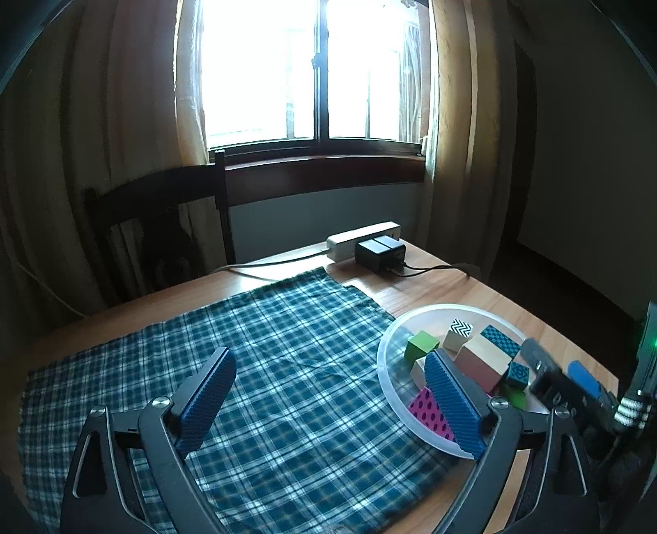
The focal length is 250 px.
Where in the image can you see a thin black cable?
(435,269)

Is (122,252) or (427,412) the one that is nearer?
(427,412)

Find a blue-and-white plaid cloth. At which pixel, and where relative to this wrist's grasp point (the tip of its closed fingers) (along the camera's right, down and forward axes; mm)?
[262, 349], offset (-83, 55, 173)

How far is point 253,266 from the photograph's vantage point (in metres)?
0.482

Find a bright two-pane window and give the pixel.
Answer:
(315, 73)

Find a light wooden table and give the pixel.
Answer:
[472,295]

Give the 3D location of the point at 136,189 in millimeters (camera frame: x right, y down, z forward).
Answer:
(-479, -223, 468)

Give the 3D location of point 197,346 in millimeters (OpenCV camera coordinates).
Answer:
(-178, 91, 301)

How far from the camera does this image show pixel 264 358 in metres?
0.292

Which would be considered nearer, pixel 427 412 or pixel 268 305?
pixel 427 412

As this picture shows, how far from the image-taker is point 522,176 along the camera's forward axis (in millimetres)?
1704

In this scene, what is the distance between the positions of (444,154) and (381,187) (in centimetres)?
31.2

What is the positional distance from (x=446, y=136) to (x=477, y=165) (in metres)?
0.284

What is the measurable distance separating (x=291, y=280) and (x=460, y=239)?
98.7 centimetres

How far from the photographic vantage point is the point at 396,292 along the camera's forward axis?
1.356 ft

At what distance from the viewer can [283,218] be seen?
77.0 cm

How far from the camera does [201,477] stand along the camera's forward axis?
0.158 meters

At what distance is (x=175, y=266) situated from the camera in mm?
602

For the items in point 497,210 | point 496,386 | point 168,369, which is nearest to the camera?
point 496,386

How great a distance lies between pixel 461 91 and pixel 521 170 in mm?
1596

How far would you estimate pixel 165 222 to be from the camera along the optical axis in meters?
0.544
